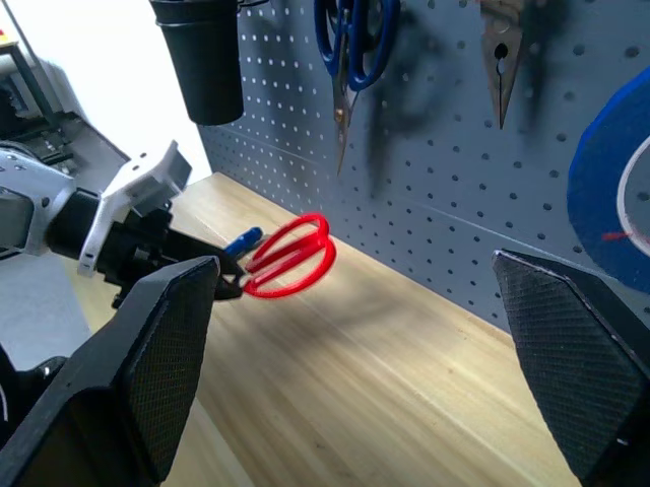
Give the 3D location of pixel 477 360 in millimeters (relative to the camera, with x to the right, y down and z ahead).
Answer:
(135, 101, 340)

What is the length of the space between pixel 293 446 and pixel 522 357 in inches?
10.63

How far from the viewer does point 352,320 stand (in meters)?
0.404

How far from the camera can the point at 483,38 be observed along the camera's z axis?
0.707 ft

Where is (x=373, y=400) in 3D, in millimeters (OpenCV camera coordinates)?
(44, 131, 331)

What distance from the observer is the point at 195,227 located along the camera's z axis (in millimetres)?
600

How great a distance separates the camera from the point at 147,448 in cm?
6.5

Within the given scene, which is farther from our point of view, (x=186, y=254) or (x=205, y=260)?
(x=186, y=254)

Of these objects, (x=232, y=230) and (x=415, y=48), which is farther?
(x=232, y=230)

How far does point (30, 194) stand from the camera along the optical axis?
26.3 centimetres

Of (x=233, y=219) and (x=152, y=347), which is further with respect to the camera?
(x=233, y=219)

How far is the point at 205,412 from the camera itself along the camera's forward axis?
13.83 inches

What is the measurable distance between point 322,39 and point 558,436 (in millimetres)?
301

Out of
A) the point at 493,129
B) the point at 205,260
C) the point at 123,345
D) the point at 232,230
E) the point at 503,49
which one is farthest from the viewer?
the point at 232,230

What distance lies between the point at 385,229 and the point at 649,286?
0.253 meters

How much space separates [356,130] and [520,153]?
0.518 ft

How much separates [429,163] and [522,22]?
0.403ft

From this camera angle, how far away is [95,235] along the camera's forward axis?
269 mm

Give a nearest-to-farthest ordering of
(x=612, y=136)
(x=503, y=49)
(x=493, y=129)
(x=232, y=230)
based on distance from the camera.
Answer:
(x=612, y=136), (x=503, y=49), (x=493, y=129), (x=232, y=230)

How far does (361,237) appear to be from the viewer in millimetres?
463

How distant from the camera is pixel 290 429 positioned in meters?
0.325

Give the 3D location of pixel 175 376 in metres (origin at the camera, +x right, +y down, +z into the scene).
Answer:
(-0.027, 0.025, 0.075)

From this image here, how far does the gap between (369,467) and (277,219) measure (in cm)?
36.0
